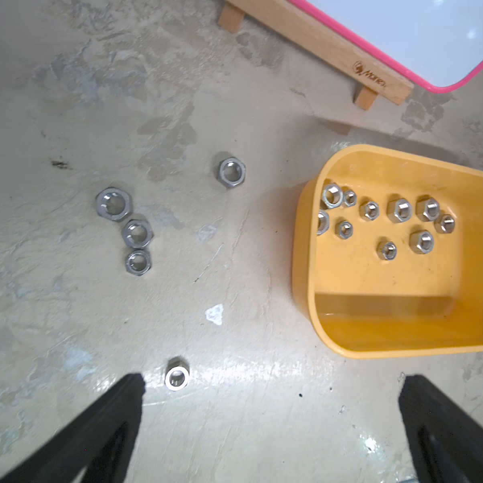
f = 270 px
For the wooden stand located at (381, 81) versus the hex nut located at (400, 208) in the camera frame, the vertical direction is up.
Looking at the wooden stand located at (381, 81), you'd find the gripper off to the left in this shot.
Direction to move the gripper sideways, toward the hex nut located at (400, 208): right.
